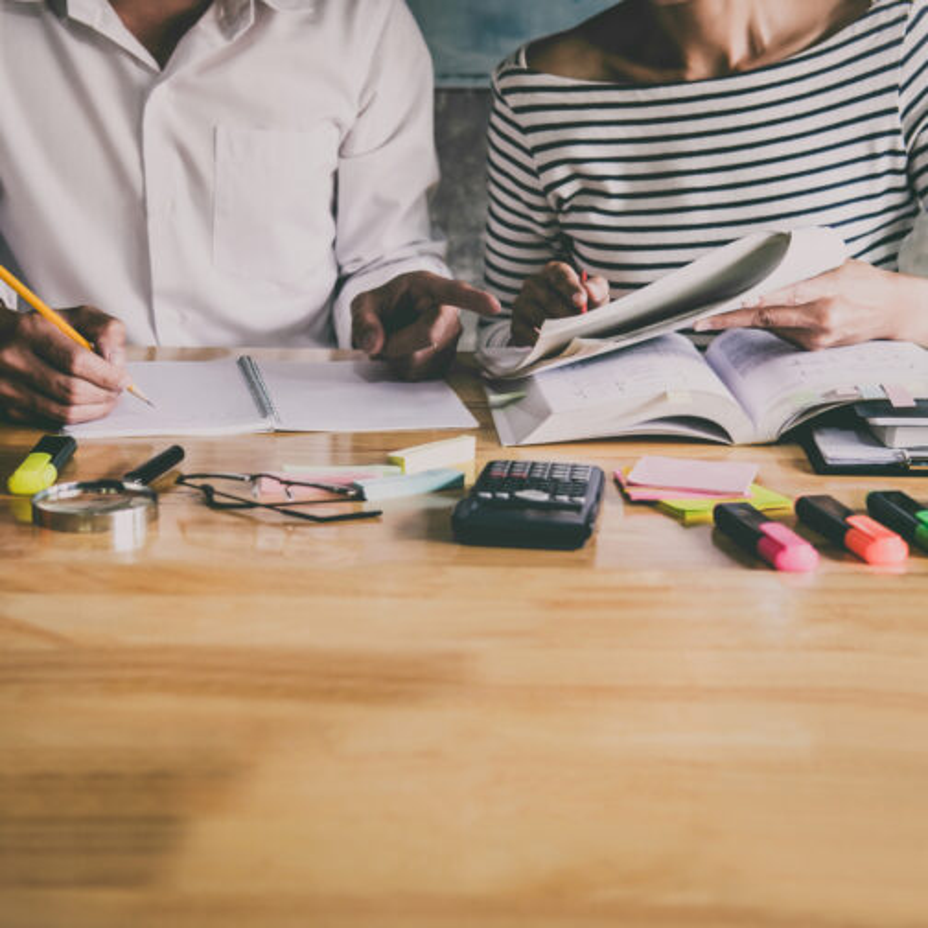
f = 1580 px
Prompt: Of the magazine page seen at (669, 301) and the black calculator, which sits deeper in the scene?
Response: the magazine page

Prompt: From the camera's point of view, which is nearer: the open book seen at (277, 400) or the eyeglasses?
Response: the eyeglasses

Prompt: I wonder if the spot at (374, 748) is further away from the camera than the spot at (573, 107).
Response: no

